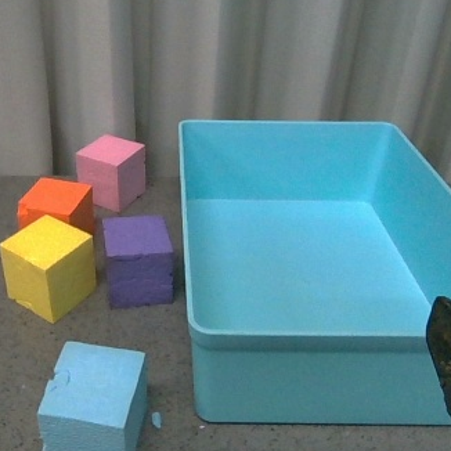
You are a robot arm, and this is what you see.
**If a camera's view just spans the yellow cube at column 47, row 256, would the turquoise bin at column 327, row 235 at that same distance fit inside it too?**
no

**The turquoise bin at column 327, row 235 lands on which side, left or right, if the image is flipped top-to-bottom?**
right

**Which of the image's two halves, left or right, should you print if you want the yellow cube at column 47, row 256 out of the print?**
right

**Which one would leave more free room on a small plate if set down on it, the turquoise bin at column 327, row 235 or the yellow cube at column 47, row 256?**
the yellow cube

**The turquoise bin at column 327, row 235 would fall on which page of a book spread, right or left, if the image is printed as-is?**
right

